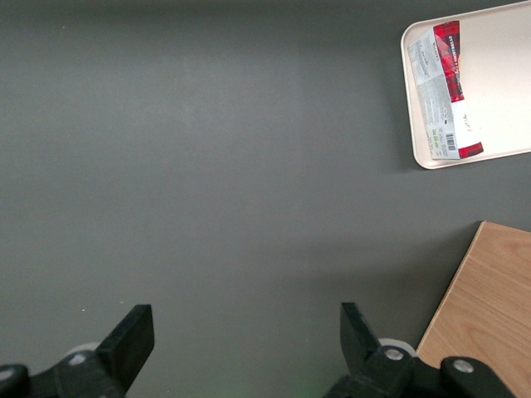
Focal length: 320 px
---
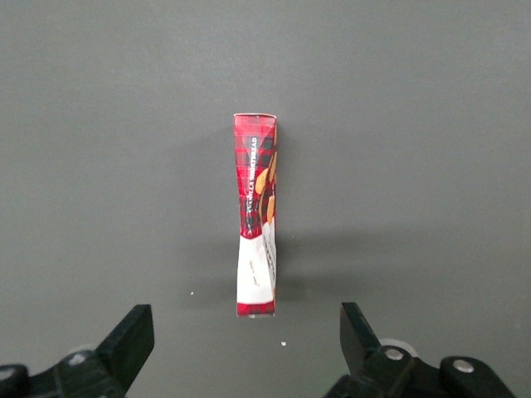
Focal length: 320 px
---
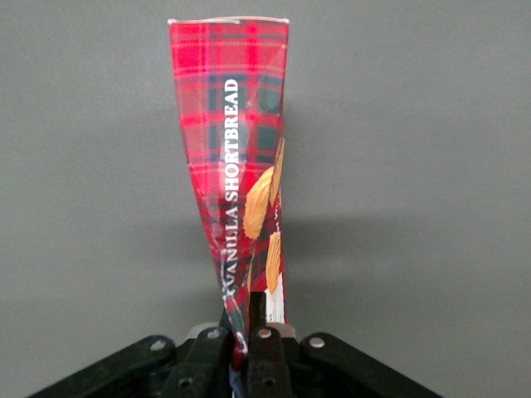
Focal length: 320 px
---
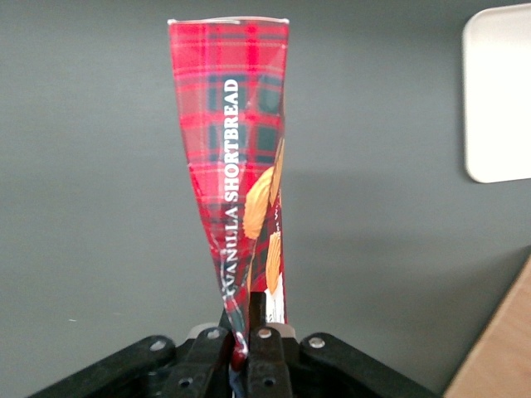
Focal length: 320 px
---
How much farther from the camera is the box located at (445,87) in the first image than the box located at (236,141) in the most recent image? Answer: 15.7 inches
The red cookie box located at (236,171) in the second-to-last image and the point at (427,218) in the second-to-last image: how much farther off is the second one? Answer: 5.8 inches
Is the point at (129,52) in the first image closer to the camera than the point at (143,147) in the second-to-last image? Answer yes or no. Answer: no
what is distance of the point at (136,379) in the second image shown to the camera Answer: 18.7 inches
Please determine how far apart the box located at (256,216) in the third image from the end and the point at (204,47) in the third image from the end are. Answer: 8.8 inches
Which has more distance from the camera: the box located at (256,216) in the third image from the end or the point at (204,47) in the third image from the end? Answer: the point at (204,47) in the third image from the end
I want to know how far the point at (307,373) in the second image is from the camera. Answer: 18.7 inches
